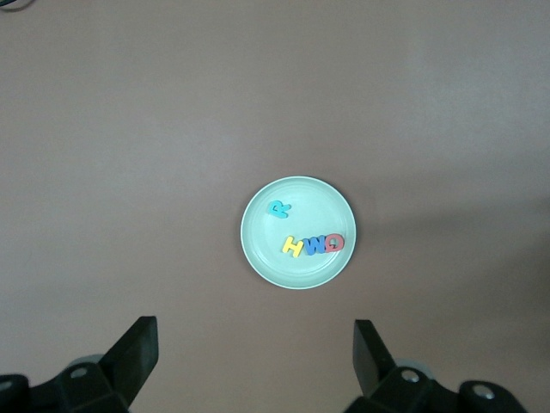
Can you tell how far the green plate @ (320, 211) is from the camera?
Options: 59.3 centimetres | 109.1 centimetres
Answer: 59.3 centimetres
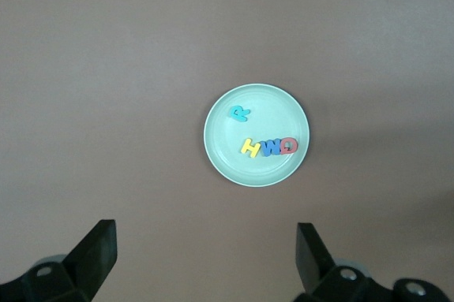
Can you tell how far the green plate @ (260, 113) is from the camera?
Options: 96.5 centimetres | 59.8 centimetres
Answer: 59.8 centimetres
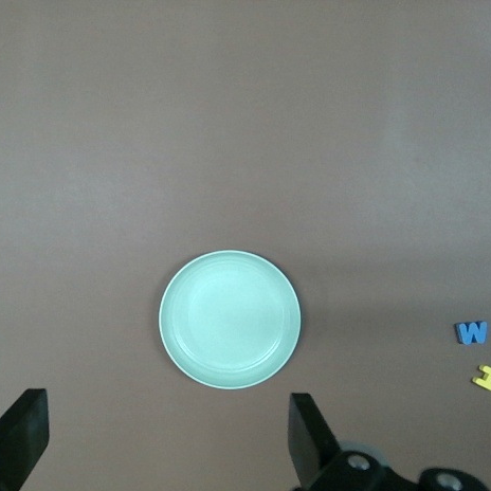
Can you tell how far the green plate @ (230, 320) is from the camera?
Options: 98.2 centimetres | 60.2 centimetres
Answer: 60.2 centimetres
